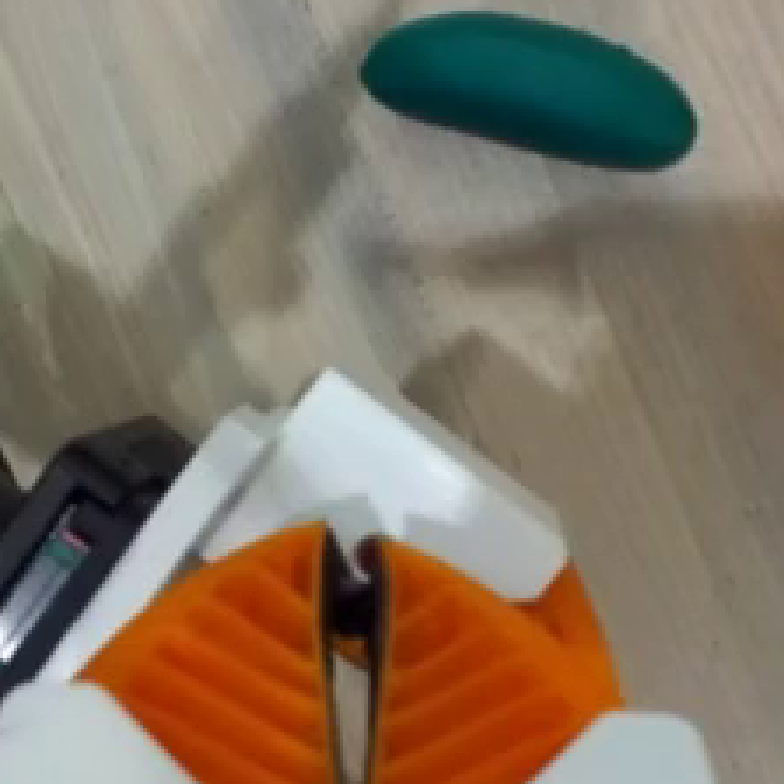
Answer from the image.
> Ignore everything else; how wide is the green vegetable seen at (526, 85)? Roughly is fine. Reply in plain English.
roughly 3cm
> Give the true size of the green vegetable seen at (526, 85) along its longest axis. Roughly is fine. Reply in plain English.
It's 9cm long.
